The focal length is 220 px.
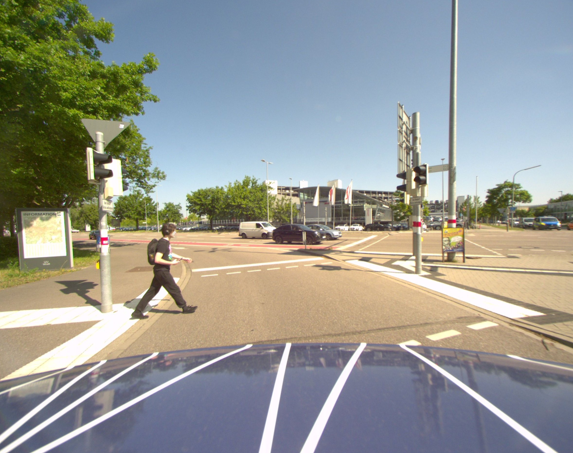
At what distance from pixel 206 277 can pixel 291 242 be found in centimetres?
999

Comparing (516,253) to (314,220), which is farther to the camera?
(314,220)

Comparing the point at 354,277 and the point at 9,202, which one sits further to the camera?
the point at 9,202

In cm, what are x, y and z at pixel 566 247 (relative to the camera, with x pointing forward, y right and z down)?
(1182, 1518, 114)

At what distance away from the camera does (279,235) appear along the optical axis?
18.2 meters

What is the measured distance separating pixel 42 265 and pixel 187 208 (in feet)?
159

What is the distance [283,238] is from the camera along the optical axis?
60.2 feet

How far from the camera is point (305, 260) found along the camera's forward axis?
35.3ft

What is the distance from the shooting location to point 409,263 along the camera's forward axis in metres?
8.74

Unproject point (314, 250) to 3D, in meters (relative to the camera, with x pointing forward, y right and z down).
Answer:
(13.41, 1.68, 1.49)

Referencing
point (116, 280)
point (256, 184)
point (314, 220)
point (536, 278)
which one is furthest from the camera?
point (314, 220)

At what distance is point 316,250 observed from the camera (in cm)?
1337

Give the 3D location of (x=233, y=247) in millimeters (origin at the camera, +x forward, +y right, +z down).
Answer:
(18486, -4438, 1734)

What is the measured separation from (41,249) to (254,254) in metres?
9.11

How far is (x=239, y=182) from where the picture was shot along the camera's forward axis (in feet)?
179

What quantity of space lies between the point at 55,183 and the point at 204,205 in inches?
2044

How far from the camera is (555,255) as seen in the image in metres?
9.42

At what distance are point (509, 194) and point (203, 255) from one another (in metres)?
47.4

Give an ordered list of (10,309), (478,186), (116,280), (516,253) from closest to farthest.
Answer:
(10,309)
(116,280)
(516,253)
(478,186)

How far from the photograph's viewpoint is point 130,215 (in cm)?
7647

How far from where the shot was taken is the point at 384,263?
896 centimetres

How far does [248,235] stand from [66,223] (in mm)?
16983

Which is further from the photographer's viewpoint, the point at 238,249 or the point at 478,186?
the point at 478,186
